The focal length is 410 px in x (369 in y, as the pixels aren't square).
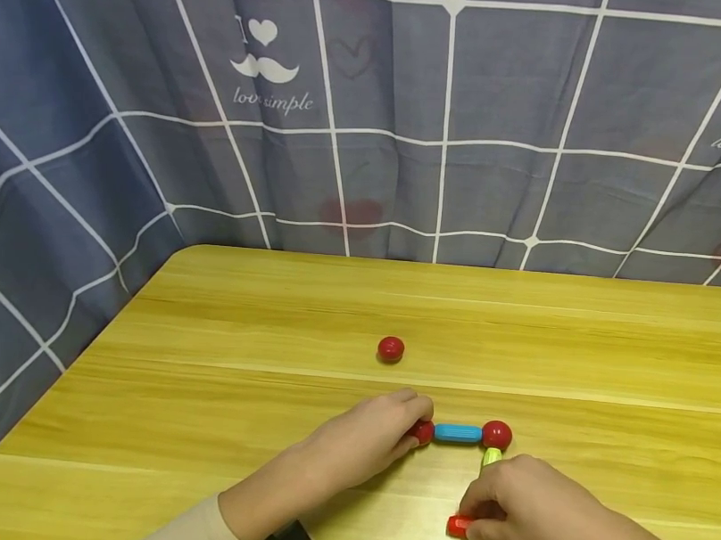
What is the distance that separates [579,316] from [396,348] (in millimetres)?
290

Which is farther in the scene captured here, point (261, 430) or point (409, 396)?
point (261, 430)

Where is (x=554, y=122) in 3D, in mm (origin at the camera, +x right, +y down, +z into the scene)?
(242, -207, 491)

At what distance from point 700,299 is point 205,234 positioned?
2.748 feet

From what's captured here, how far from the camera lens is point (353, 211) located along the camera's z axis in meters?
0.661

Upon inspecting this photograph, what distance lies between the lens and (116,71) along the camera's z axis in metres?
0.597

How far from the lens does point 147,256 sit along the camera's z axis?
27.66 inches

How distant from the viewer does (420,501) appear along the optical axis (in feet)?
1.321

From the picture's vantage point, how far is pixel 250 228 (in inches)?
29.60

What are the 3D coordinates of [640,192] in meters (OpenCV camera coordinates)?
(0.387, -0.122, 0.522)

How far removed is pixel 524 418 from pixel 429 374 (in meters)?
0.131

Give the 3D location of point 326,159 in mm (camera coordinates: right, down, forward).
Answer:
(-45, -171, 597)

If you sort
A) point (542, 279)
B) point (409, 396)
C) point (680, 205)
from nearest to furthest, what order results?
1. point (409, 396)
2. point (680, 205)
3. point (542, 279)

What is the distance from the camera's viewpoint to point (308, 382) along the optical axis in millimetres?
527

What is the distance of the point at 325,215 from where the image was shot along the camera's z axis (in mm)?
673

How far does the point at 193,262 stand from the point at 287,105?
33.4 cm

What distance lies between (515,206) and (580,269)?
0.183 metres

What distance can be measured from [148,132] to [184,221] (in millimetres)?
162

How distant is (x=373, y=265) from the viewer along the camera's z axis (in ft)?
2.258

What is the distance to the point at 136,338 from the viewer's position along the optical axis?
60.3cm

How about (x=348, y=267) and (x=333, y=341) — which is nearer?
(x=333, y=341)

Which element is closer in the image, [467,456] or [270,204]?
[467,456]

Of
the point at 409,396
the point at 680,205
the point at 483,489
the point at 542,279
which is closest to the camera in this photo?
the point at 483,489
